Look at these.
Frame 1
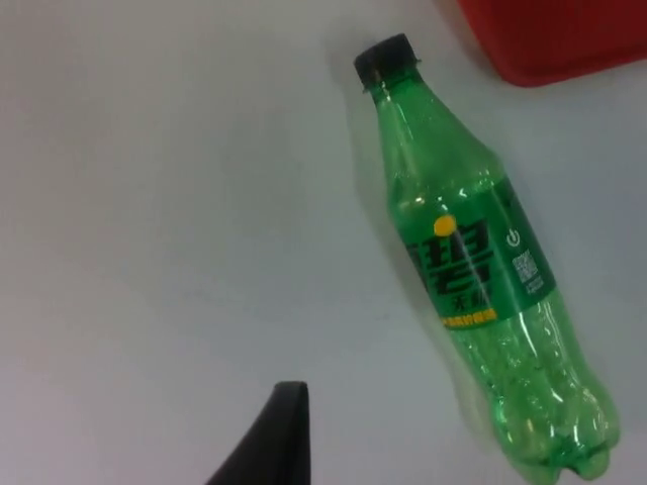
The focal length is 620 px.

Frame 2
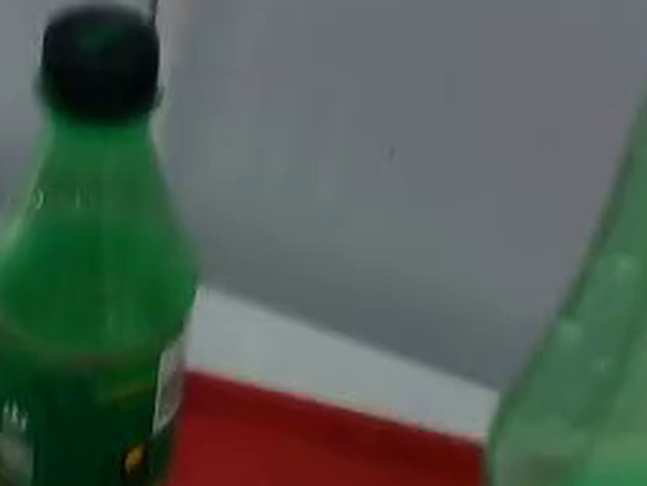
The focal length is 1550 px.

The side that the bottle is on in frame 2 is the left.
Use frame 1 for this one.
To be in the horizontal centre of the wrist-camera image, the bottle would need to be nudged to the left.
